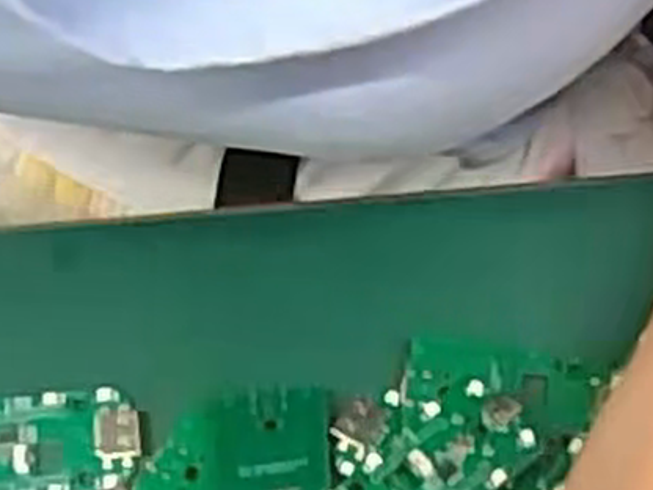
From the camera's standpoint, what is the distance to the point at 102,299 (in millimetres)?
374

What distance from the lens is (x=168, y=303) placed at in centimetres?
37.2

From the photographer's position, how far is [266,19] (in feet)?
0.809

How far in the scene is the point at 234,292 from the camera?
1.218ft

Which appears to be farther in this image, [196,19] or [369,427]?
[369,427]

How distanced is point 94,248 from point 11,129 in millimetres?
47

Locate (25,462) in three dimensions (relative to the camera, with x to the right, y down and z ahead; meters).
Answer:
(-0.085, 0.062, 0.361)

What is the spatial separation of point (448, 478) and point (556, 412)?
0.038 meters

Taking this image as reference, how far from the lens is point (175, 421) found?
35.9 centimetres

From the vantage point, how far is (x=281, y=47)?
0.810 ft

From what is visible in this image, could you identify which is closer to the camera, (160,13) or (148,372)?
(160,13)

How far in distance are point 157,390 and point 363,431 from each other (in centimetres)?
6.1

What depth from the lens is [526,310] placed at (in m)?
0.358

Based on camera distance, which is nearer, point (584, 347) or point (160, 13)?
point (160, 13)

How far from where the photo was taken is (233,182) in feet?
1.285

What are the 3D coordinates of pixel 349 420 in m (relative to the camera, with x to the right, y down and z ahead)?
(0.006, 0.049, 0.351)

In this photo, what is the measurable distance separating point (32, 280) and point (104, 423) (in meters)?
0.048

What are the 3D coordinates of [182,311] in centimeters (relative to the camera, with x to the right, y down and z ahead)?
(-4.2, 2.0, 37.1)

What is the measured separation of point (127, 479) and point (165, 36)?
151 mm

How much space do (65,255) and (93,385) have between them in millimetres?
40

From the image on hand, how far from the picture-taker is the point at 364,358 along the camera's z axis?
0.360m
